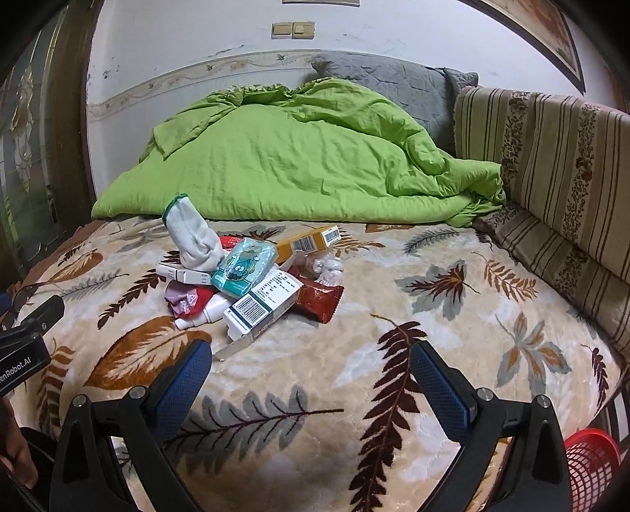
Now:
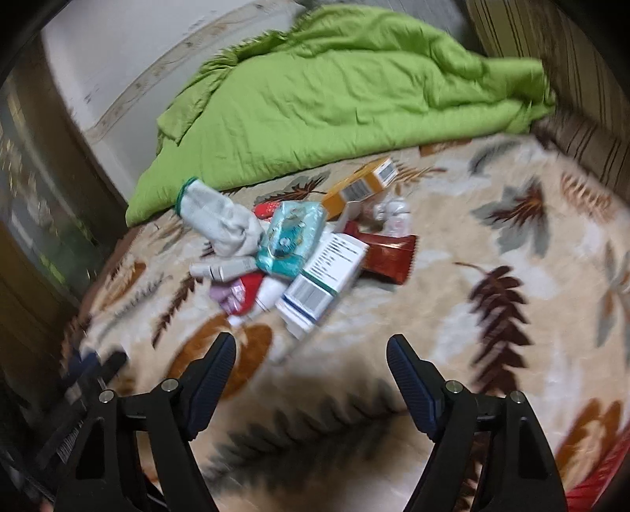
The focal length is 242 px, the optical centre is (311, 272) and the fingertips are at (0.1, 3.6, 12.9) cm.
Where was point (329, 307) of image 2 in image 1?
[264, 324]
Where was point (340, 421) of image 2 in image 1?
[260, 413]
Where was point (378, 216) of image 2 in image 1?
[316, 269]
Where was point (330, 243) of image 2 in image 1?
[275, 276]
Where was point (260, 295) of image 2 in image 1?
[208, 307]
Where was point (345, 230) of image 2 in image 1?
[289, 270]
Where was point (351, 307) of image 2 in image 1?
[280, 332]
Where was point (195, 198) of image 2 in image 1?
[181, 211]
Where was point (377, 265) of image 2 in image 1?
[308, 303]
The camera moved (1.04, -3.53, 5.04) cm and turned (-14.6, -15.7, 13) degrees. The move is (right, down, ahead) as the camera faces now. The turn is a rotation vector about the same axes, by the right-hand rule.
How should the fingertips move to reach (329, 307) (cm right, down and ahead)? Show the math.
Same point in image 1: (264, 324)
Lens distortion: small
With the camera's turn undone = (264, 324) rotated by (14.6, 15.7, -13) degrees = (337, 263)
Parallax in y = 263 - 307 = -44 px
Pixels from centre = 263 - 272 = -9 px
Depth = (focal length × move down - pixels from centre × move ahead) / parallax = (242 × (-3.53) - (-9) × 5.04) / (-44) = (-854.26 - (-45.36)) / (-44) = -808.9 / (-44) = 18.4 cm
Right of the camera = (x - centre x) × depth / focal length = (329 - 311) × 18.4 / 242 = 1.4 cm
Down from the camera = (y - centre y) × depth / focal length = (307 - 272) × 18.4 / 242 = 2.7 cm
Offset = (right, down, depth) - fingertips = (1.4, 2.7, 18.4) - (0.1, 3.6, 12.9) = (1.3, -0.9, 5.5) cm
Between the fingers? no
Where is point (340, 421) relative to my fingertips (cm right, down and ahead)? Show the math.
Same point in image 1: (260, 413)
Lens distortion: significant, but it mostly cancels in the depth
With the camera's turn undone = (260, 413) rotated by (14.6, 15.7, -13) degrees = (352, 339)
Parallax in y = 339 - 421 = -82 px
Pixels from centre = 339 - 272 = 67 px
Depth = (focal length × move down - pixels from centre × move ahead) / parallax = (242 × (-3.53) - 67 × 5.04) / (-82) = (-854.26 - 337.68) / (-82) = -1191.94 / (-82) = 14.5 cm
Right of the camera ≈ 2.0 cm
Down from the camera ≈ 10.4 cm
Offset = (right, down, depth) - fingertips = (2.0, 10.4, 14.5) - (0.1, 3.6, 12.9) = (1.9, 6.8, 1.6) cm
Between the fingers? no
